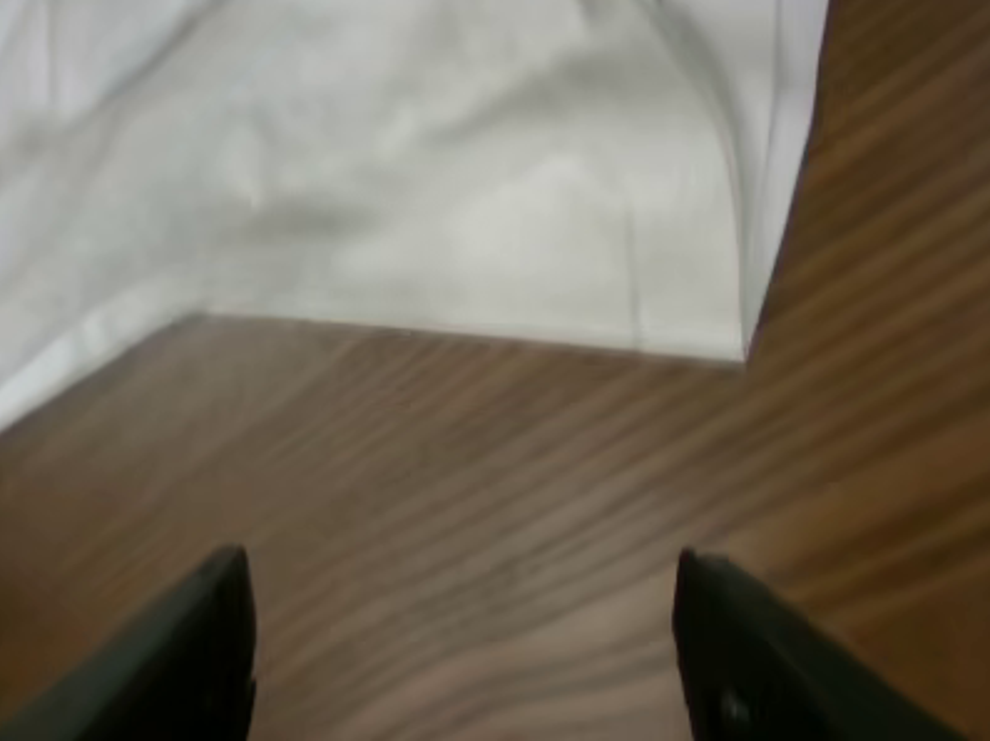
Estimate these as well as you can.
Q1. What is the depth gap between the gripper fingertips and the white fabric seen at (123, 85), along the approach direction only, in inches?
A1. 5.6 in

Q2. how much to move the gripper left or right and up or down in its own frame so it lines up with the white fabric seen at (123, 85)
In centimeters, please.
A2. left: 9.6 cm, up: 3.2 cm

